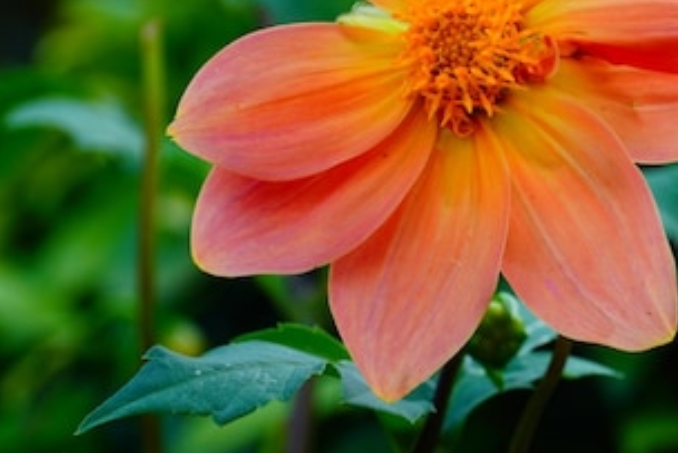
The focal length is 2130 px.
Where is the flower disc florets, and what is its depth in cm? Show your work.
Pixel: (469, 54)
Opposite edges: (407, 79), (543, 34)
Span in pixels = sqrt((543 - 407)^2 + (79 - 34)^2) = 143 px
Physical span: about 2.0 cm
Depth = focal length * physical span / span in pixels = 2130 * 2.0 / 143 = 29.8 cm
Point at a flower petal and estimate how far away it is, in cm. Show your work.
Pixel: (424, 268)
Opposite edges: (369, 382), (489, 139)
Span in pixels = sqrt((489 - 369)^2 + (382 - 139)^2) = 271 px
Physical span: about 3.6 cm
Depth = focal length * physical span / span in pixels = 2130 * 3.6 / 271 = 28.3 cm
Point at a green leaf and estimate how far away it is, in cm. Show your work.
Pixel: (210, 382)
Opposite edges: (81, 422), (331, 362)
Span in pixels = sqrt((331 - 81)^2 + (422 - 362)^2) = 257 px
Physical span: about 3.3 cm
Depth = focal length * physical span / span in pixels = 2130 * 3.3 / 257 = 27.4 cm
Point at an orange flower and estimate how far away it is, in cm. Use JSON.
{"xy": [473, 88], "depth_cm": 29.5}
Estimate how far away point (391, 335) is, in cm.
27.6
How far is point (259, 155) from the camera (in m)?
0.28
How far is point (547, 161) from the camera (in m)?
0.29
